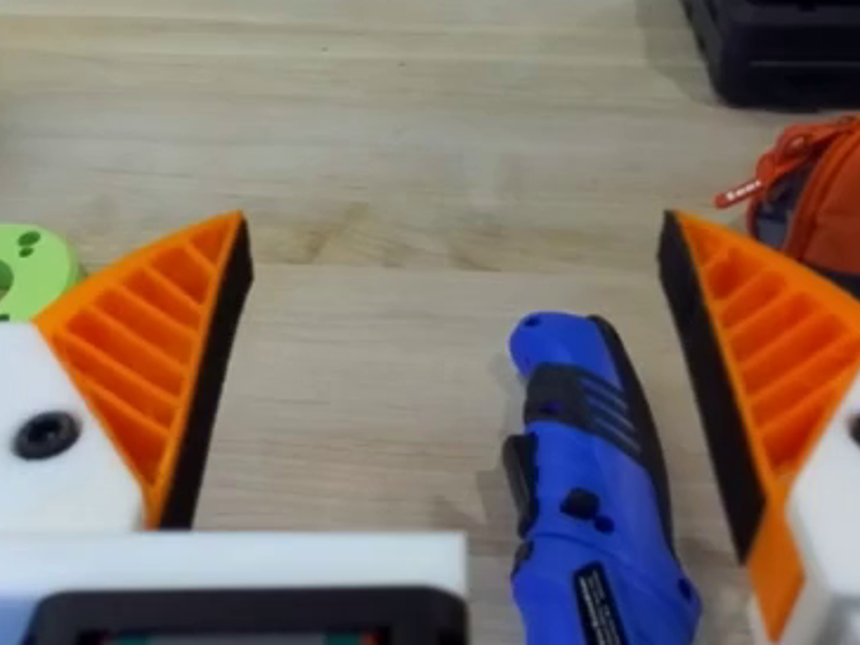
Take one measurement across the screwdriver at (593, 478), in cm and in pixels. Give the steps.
Actual size ≈ 5.1 cm
Endpoints: (508, 485), (664, 474)
Apparent size = sqrt((664 - 508)^2 + (485 - 474)^2) = 156 px
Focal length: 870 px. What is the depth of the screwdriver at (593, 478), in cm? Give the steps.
Distance = focal length * actual size / apparent size = 870 * 5.1 / 156 = 28.4 cm
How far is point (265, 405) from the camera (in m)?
0.344
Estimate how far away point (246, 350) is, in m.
0.365
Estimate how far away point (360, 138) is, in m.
0.479
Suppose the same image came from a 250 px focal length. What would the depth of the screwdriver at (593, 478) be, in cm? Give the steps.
Distance = focal length * actual size / apparent size = 250 * 5.1 / 156 = 8.2 cm
